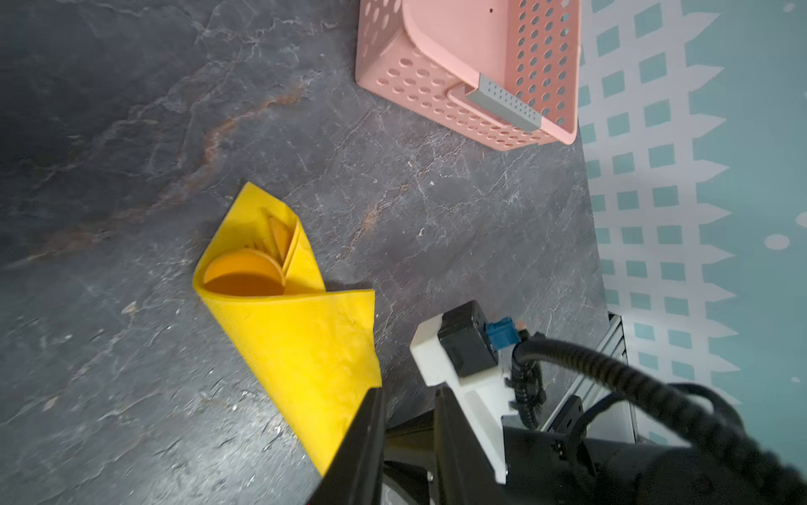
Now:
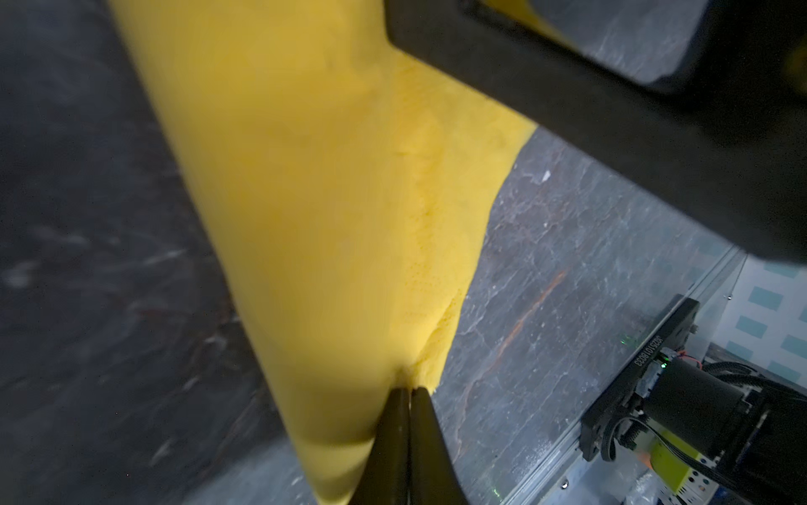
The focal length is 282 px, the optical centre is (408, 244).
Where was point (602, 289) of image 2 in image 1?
hidden
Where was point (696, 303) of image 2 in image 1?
[577, 398]
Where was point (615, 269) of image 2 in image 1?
hidden
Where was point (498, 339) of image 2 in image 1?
hidden
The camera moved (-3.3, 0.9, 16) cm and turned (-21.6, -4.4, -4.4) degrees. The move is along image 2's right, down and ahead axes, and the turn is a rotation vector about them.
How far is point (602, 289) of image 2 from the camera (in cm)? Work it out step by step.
In image 1: hidden, so can't triangulate
Depth ≈ 17.9 cm
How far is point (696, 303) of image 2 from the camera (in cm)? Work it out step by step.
In image 1: (577, 398)
Lens distortion: small, but non-square pixels can throw off triangulation
Depth ≈ 30.7 cm
